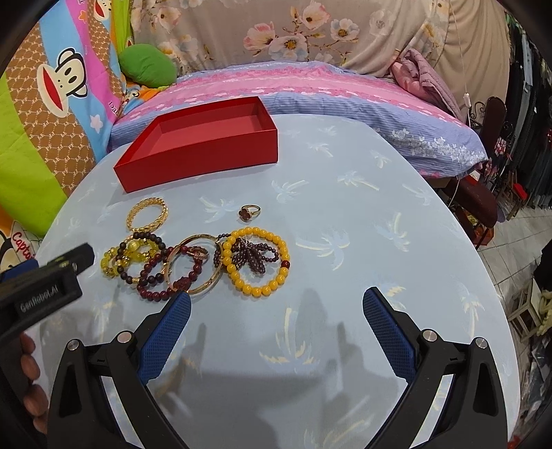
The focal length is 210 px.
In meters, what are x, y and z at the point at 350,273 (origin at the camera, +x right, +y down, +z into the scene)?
(0.063, 0.035, 0.174)

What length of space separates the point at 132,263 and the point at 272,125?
0.252 m

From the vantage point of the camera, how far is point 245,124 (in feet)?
1.313

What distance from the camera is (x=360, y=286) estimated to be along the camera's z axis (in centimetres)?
16.5

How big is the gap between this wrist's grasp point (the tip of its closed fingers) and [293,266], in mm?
54

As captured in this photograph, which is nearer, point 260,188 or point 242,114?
point 260,188

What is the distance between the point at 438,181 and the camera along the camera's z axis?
1.791 feet

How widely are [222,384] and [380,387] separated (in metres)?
0.111

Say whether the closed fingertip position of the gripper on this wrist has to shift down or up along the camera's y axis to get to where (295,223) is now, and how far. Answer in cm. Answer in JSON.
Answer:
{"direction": "up", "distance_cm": 4.5}

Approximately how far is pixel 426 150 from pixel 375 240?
0.489 metres

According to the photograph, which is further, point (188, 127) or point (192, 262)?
point (188, 127)

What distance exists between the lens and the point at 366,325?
0.143 m

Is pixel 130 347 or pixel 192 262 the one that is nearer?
pixel 130 347

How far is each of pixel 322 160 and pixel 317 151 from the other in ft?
0.091

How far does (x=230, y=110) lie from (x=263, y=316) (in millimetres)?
438

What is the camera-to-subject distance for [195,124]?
41.9 cm

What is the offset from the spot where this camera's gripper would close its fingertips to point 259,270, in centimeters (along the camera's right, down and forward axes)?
(-1.6, -0.6, 4.3)

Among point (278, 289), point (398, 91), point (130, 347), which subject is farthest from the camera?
point (398, 91)

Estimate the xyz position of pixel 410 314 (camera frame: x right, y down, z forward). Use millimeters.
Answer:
(111, 68, 144)

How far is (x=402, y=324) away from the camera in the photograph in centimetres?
7.4

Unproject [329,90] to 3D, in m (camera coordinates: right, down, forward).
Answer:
(0.157, -0.427, 0.529)

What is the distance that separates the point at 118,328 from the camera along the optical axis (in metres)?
0.138

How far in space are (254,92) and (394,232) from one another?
1.722 ft

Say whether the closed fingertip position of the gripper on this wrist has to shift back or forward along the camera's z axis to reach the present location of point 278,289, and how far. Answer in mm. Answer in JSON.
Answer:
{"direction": "forward", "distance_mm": 38}

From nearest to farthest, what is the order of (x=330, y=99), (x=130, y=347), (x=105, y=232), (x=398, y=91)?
(x=130, y=347) → (x=105, y=232) → (x=330, y=99) → (x=398, y=91)

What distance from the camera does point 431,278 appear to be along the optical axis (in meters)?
0.163

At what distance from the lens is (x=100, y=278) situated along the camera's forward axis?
17.1 cm
